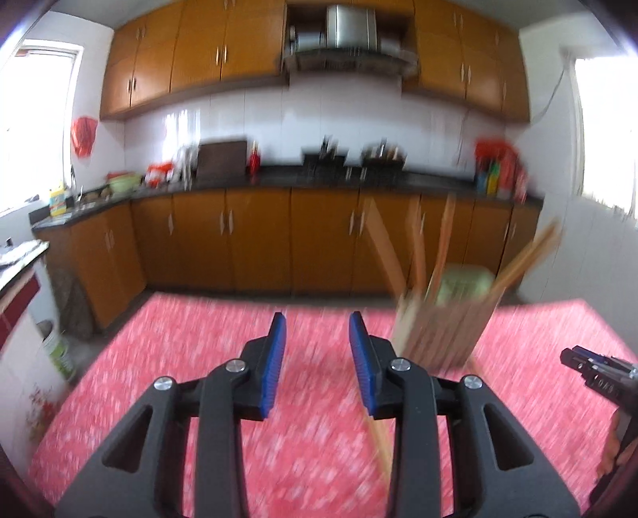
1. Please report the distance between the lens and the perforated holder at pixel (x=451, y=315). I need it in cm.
24 centimetres
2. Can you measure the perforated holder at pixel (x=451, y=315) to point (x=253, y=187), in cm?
119 centimetres
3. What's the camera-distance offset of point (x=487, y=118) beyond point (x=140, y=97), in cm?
38 centimetres
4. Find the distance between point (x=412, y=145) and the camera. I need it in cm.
163 centimetres
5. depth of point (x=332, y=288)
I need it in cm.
150 centimetres
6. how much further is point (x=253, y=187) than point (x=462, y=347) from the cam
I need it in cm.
96 centimetres
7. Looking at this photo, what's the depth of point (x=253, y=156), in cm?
159 centimetres
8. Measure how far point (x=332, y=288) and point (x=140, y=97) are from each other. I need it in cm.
196 centimetres
